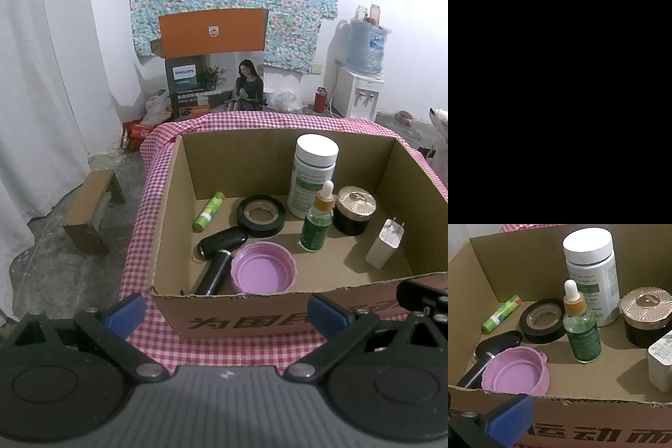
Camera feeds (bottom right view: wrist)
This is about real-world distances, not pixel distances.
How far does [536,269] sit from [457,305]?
10.8cm

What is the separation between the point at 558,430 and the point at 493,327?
0.204 m

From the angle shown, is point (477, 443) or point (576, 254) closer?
point (477, 443)

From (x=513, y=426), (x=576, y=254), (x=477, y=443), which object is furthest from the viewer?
(x=576, y=254)

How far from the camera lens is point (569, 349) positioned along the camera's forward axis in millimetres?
330

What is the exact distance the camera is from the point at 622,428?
192 mm

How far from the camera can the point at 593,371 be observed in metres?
0.303

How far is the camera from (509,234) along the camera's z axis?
1.112 feet

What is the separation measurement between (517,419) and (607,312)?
0.749 feet

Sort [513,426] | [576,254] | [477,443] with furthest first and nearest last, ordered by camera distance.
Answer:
[576,254]
[513,426]
[477,443]

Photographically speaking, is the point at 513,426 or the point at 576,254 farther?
the point at 576,254

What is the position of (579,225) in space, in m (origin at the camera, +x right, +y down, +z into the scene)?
(0.017, -0.122, 0.311)

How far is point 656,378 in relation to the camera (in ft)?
0.852

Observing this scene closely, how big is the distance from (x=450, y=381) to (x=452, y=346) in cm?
4.0

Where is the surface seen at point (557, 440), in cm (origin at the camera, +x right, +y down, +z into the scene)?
(-0.4, 8.5, 23.2)

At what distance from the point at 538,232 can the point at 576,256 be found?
0.076 metres

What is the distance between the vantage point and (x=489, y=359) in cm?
31.7

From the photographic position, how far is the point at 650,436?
0.192 m

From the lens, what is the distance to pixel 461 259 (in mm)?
347

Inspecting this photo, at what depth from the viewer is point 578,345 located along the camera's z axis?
29.0 cm

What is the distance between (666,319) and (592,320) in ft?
0.241

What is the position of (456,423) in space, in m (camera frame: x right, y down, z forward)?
(-0.032, 0.026, 0.083)
